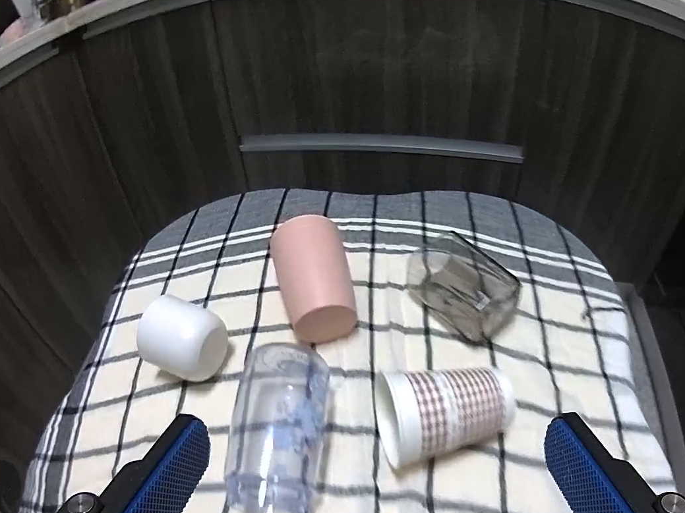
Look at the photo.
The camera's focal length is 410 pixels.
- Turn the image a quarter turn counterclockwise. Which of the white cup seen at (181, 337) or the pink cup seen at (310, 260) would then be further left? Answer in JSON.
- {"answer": "the pink cup"}
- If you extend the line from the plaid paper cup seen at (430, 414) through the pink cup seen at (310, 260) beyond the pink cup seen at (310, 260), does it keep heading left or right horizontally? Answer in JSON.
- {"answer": "left"}
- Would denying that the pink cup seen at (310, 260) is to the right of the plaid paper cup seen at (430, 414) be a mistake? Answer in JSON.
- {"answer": "no"}
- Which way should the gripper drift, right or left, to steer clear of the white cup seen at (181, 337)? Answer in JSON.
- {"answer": "right"}
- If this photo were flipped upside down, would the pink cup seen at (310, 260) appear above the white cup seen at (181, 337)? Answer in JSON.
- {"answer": "no"}
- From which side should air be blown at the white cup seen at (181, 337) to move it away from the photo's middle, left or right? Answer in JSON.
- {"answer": "right"}
